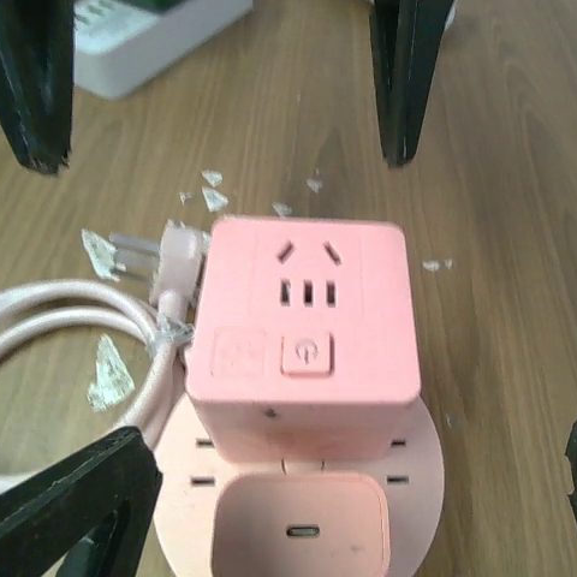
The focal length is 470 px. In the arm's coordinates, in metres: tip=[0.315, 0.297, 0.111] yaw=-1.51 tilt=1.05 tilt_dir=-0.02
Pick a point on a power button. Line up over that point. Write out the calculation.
Power button: at (305, 357)
Where the gripper would land: (346, 483)
Error right in the image ≈ -0.012 m
Error up in the image ≈ 0.026 m
Image right, in the arm's axes = (cos(yaw), sin(yaw)) = (cos(-1.51), sin(-1.51)) = (0.061, -0.998)
Image up, in the arm's axes = (-sin(yaw), cos(yaw)) = (0.998, 0.061)
Move = error right * image right + error up * image up = -0.012 * (0.061, -0.998) + 0.026 * (0.998, 0.061) = (0.025, 0.014) m
New position = tip + move = (0.315, 0.297) + (0.025, 0.014) = (0.340, 0.311) m
Distance to move = sqrt(0.025^2 + 0.014^2) = 0.029 m
Lined up already (within 0.02 m)? 0.029 >= 0.02, so no
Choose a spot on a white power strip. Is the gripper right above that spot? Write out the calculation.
White power strip: at (126, 45)
Where the gripper would land: (346, 483)
Error right in the image ≈ -0.132 m
Error up in the image ≈ 0.256 m
Image right, in the arm's axes = (cos(yaw), sin(yaw)) = (cos(-1.51), sin(-1.51)) = (0.061, -0.998)
Image up, in the arm's axes = (-sin(yaw), cos(yaw)) = (0.998, 0.061)
Move = error right * image right + error up * image up = -0.132 * (0.061, -0.998) + 0.256 * (0.998, 0.061) = (0.247, 0.147) m
New position = tip + move = (0.315, 0.297) + (0.247, 0.147) = (0.562, 0.444) m
Distance to move = sqrt(0.247^2 + 0.147^2) = 0.287 m
Lined up (within 0.02 m)? 0.287 >= 0.02, so no
